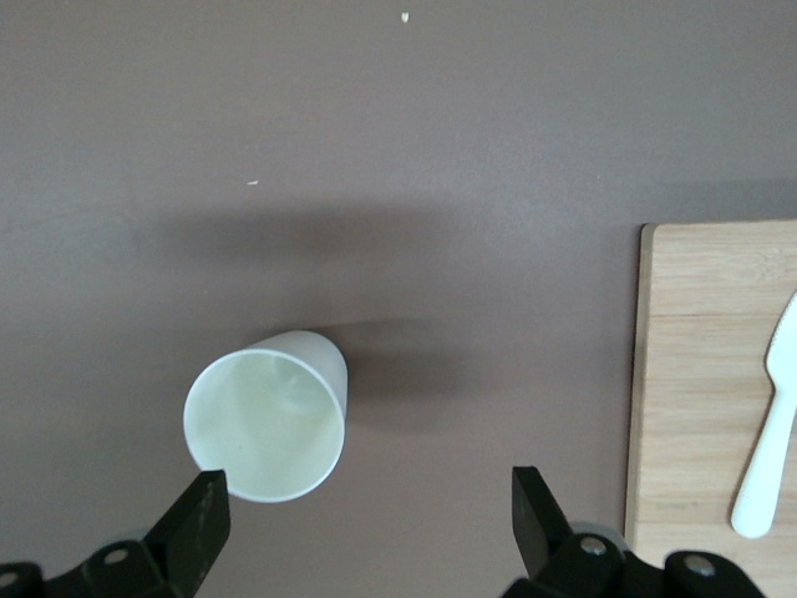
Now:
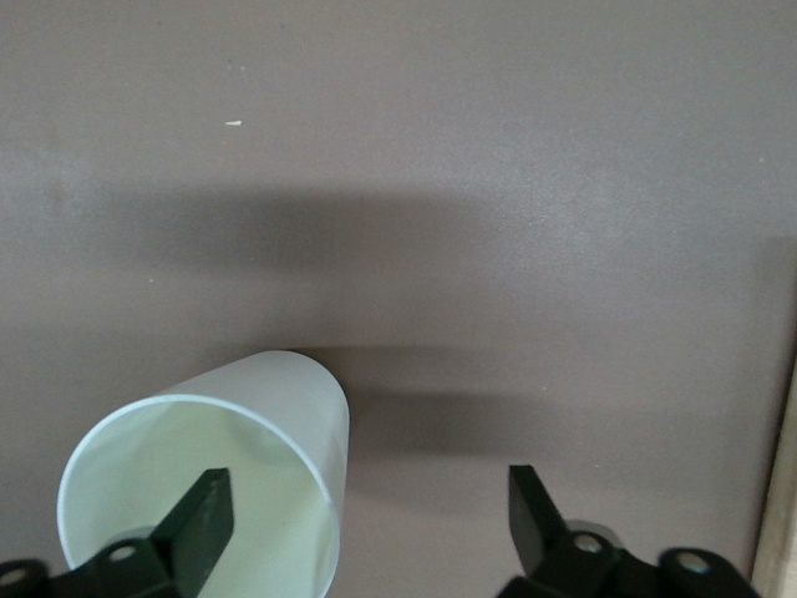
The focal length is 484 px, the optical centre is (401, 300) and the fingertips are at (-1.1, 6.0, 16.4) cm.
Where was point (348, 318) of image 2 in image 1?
[343, 305]
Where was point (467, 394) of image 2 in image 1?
[429, 350]
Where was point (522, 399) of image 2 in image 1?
[469, 351]
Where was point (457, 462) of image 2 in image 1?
[425, 398]
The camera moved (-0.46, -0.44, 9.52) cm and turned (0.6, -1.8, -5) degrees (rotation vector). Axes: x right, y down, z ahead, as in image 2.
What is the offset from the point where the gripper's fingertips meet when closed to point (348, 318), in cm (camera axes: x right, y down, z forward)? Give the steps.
Same point in image 1: (343, 305)
Lens distortion: small, but the point shifts too little to triangulate reliably
Depth ≈ 19.8 cm
Right of the camera = (x − centre x) × depth ÷ focal length = (348 − 401) × 19.8 ÷ 484 = -2.2 cm
Down from the camera = (y − centre y) × depth ÷ focal length = (318 − 300) × 19.8 ÷ 484 = 0.7 cm
Offset = (right, down, depth) − fingertips = (-2.2, 0.7, 19.8) − (-1.1, 6.0, 16.4) = (-1.1, -5.3, 3.4) cm
If I closed now, would that point be between the fingertips? no
